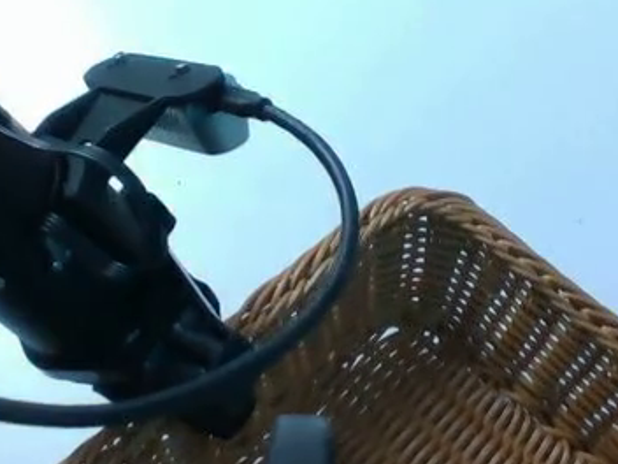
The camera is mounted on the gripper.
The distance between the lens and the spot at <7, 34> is 66.1 cm.
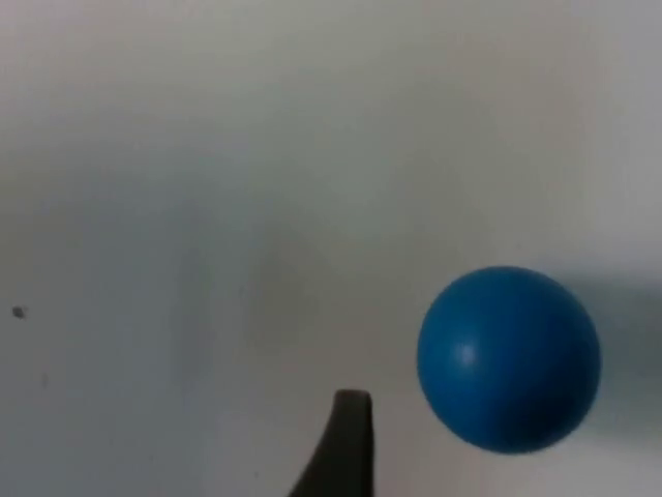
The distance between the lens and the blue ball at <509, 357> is 14.6 cm.
